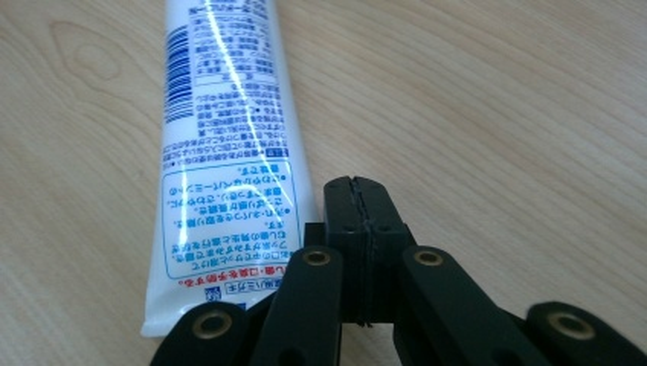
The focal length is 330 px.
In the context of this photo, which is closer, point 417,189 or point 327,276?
point 327,276

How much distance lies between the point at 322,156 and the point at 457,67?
0.239 ft

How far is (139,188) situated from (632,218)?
184 mm

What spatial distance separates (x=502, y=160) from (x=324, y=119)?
7.2cm

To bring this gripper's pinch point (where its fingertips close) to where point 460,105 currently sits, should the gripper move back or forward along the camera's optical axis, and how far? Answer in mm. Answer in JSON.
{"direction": "forward", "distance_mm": 26}

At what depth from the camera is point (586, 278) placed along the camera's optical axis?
4.52 inches

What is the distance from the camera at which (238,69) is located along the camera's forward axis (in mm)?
106

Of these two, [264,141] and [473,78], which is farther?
[473,78]

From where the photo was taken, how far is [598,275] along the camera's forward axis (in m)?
0.115

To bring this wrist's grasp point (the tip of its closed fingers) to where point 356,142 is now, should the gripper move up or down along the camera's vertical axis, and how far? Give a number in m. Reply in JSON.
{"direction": "up", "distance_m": 0.022}

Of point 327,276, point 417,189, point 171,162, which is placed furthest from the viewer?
point 417,189

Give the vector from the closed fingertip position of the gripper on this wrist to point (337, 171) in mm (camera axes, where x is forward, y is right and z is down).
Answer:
(15, -3, -11)

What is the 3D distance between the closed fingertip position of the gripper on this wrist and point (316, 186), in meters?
0.017

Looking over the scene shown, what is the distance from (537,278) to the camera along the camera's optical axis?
0.115 meters

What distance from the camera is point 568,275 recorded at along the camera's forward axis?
115mm

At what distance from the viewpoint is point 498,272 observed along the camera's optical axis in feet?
0.378

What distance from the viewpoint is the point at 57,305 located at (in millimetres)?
109

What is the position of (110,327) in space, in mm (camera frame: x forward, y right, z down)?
(107, -69, 47)

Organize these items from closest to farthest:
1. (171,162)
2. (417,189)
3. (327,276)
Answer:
(327,276), (171,162), (417,189)

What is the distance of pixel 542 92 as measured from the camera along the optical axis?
0.462ft

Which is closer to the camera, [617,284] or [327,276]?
[327,276]

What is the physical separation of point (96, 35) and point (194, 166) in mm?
100

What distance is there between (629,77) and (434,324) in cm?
16.2

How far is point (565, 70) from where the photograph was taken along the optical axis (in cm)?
14.5

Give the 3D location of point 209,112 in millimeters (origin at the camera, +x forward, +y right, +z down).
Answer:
(103, -35, -22)

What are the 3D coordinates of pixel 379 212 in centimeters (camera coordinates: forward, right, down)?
(8.1, 1.4, 0.7)

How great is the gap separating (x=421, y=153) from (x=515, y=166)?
37 millimetres
